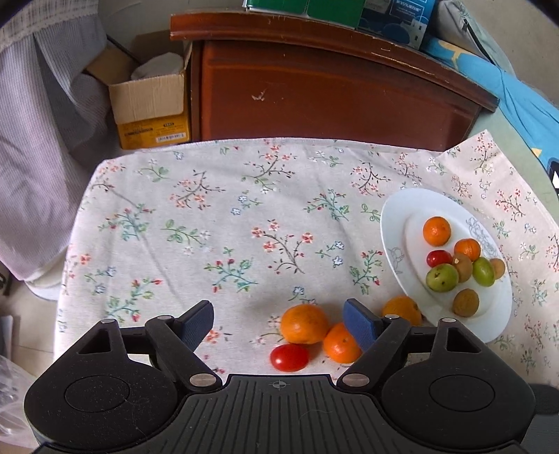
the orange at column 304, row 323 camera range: 163 mm.
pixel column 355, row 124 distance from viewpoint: 315 mm.
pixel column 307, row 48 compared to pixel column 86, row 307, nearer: Pixel column 86, row 307.
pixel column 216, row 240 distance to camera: 223 mm.
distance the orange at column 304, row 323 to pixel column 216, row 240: 108 mm.
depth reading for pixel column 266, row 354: 171 mm.
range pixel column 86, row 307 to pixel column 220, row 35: 264 mm.
